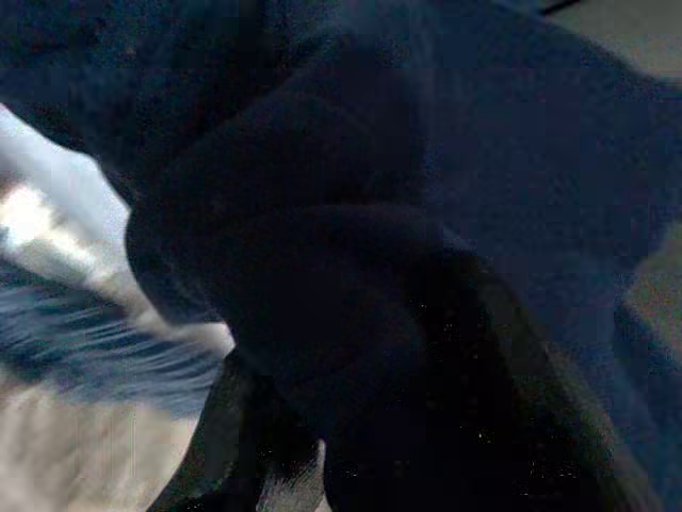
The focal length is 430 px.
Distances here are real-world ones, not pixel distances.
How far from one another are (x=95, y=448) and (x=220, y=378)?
1.075 meters

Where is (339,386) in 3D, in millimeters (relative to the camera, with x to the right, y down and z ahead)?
(0, 20, 64)

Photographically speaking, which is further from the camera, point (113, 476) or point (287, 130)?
point (113, 476)

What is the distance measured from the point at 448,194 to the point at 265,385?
0.215ft

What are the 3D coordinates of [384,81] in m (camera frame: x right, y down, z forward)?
(0.008, -0.033, 0.083)

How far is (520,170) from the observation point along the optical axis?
116 millimetres

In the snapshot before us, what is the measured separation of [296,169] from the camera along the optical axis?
71mm

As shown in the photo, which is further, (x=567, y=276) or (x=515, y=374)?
(x=567, y=276)

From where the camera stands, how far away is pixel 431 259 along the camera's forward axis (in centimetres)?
7.9

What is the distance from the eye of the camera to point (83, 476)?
2.934 feet

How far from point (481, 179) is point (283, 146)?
0.061m

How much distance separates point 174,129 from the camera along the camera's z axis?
7.3 cm

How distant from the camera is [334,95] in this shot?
7.7 cm

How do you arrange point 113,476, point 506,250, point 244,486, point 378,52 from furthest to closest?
point 113,476 → point 506,250 → point 378,52 → point 244,486

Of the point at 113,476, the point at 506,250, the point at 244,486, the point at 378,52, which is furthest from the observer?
the point at 113,476

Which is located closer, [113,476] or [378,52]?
[378,52]

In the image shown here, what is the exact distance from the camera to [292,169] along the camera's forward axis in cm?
7.1

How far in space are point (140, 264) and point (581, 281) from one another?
0.103m

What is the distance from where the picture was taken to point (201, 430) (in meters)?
0.063

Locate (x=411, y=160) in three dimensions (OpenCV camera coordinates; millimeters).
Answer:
(15, -20, 92)

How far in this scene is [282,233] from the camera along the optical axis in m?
0.066
